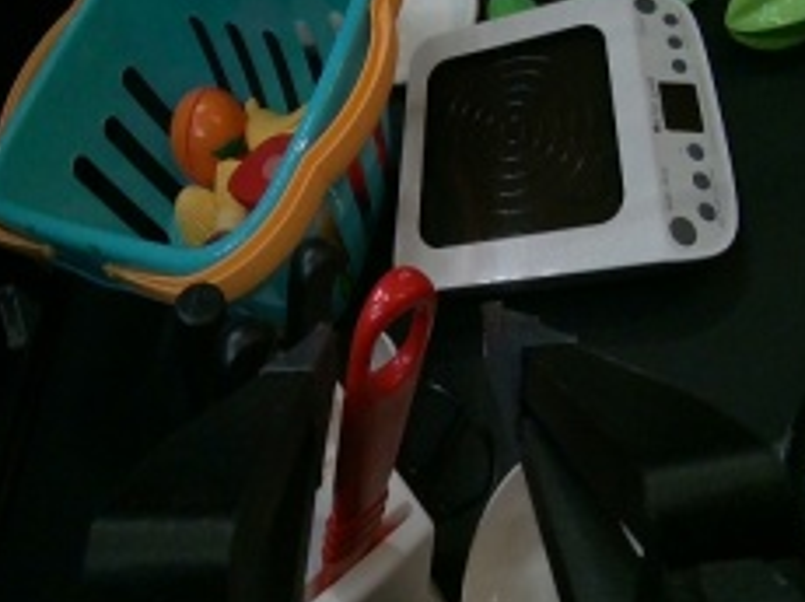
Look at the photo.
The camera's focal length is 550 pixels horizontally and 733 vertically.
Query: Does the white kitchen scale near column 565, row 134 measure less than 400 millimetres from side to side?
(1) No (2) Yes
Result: 2
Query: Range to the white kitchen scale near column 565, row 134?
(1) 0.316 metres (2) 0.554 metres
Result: 1
